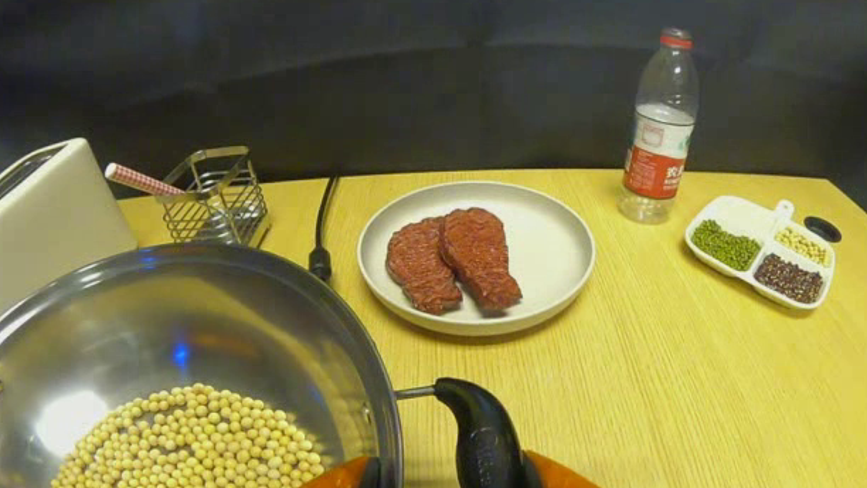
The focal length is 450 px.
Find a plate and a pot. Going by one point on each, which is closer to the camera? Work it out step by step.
Plate: at (543, 226), depth ≈ 43.5 cm
Pot: at (197, 311), depth ≈ 22.9 cm
Comparison: 22.9 < 43.5
Closer to the camera: pot
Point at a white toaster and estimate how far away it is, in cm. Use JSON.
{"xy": [46, 237], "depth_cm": 27.8}
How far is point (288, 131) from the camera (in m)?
0.51
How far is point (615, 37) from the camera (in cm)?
42.3
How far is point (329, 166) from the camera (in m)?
0.55
